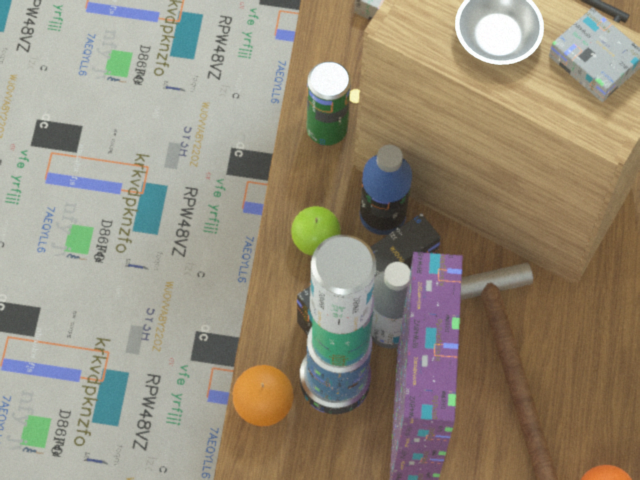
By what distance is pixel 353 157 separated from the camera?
7.681 feet

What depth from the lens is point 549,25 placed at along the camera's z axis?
6.675ft

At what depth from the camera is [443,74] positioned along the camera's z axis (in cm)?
200.7

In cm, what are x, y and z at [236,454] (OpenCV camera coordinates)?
(-10.0, 25.6, 218.1)

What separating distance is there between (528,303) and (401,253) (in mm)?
189

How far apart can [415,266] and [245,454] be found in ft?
1.22

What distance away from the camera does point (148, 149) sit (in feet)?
10.71

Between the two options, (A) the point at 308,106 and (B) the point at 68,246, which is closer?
(A) the point at 308,106

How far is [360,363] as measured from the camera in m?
2.08

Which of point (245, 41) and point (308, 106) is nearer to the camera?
point (308, 106)

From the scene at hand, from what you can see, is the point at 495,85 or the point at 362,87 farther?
the point at 362,87

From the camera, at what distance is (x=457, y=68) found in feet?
6.60

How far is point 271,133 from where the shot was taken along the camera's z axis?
10.764ft

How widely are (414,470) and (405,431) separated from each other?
14.1 cm

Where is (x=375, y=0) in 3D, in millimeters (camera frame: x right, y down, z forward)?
(73, -313, 2390)

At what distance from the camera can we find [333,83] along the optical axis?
7.321 feet

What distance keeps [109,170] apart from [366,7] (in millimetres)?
970

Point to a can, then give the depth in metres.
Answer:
(328,103), 2.236 metres
